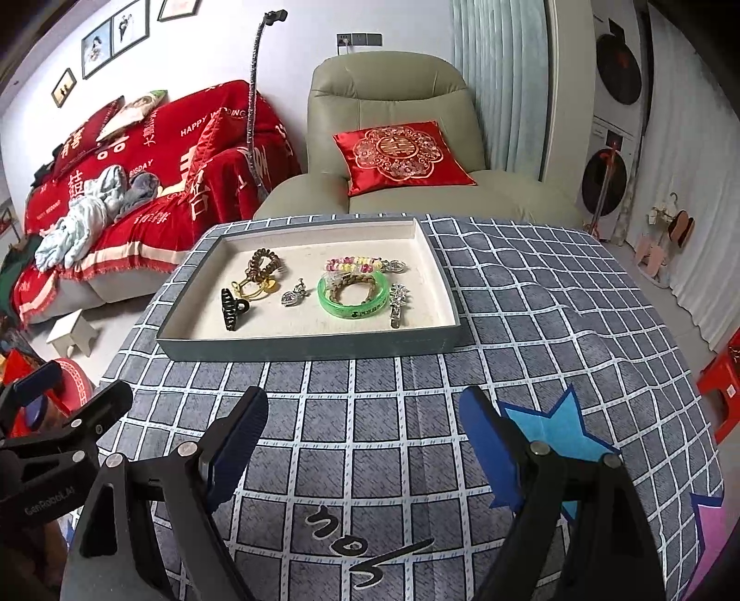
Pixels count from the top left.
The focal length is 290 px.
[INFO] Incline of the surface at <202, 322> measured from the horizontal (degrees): 1 degree
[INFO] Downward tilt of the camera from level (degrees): 41 degrees
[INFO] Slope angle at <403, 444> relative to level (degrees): 0 degrees
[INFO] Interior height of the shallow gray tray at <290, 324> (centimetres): 3.0 centimeters
